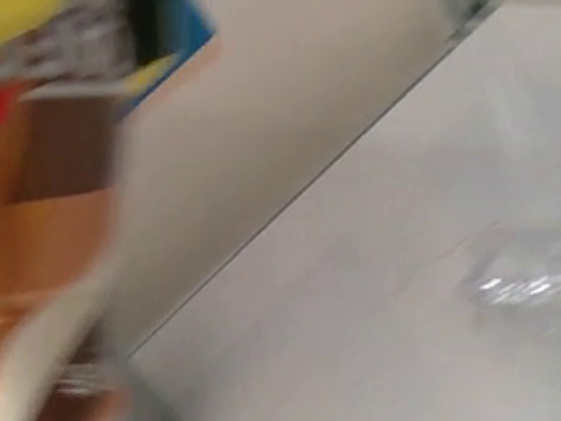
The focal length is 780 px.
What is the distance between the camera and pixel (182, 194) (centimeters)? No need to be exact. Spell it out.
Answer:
seventy-two centimetres
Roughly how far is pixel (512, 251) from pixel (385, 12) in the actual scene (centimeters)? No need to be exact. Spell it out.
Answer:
forty-three centimetres
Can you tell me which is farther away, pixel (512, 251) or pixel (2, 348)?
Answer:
pixel (512, 251)
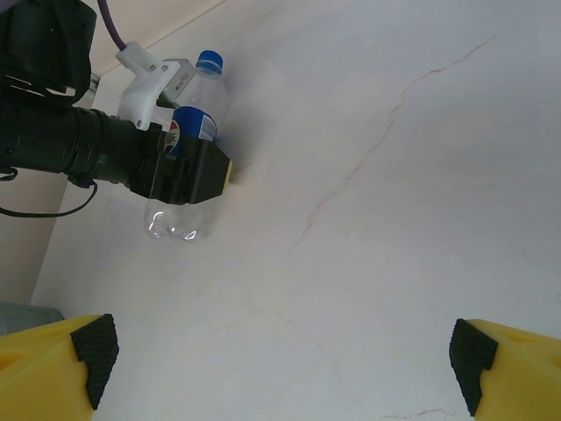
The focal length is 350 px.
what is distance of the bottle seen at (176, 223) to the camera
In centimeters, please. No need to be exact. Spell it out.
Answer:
thirty-nine centimetres
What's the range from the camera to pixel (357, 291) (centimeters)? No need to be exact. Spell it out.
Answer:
twenty-six centimetres
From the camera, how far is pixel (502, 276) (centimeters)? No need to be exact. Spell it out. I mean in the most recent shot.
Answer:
twenty-one centimetres
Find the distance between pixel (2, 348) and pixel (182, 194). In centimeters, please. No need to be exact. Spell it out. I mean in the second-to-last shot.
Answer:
fifty-nine centimetres
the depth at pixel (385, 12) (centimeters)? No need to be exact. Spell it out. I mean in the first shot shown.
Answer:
seventy-nine centimetres
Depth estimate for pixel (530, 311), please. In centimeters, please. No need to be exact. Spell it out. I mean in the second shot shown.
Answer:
nineteen centimetres
